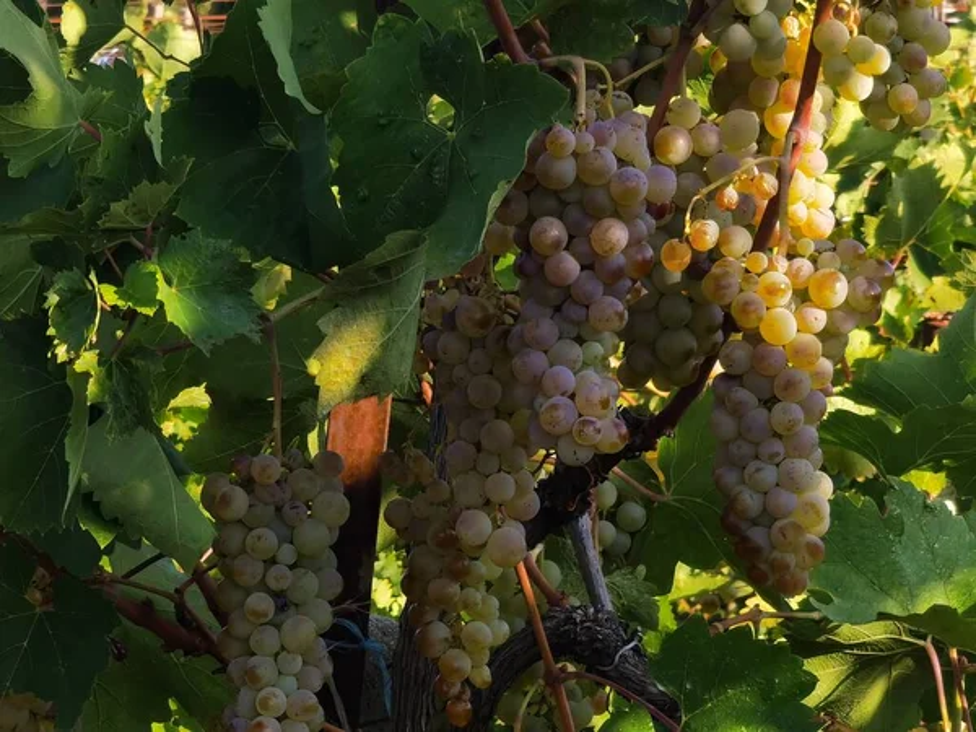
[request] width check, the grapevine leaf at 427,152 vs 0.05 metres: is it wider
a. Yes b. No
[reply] a.
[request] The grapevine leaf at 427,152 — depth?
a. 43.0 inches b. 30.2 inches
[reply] a.
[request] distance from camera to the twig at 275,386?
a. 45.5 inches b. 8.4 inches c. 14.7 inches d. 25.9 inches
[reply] a.
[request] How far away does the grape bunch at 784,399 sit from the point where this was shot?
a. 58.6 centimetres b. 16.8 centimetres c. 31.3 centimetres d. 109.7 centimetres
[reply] d.
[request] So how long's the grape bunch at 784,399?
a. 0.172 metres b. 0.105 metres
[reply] a.
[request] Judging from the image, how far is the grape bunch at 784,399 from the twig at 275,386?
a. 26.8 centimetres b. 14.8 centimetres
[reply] a.
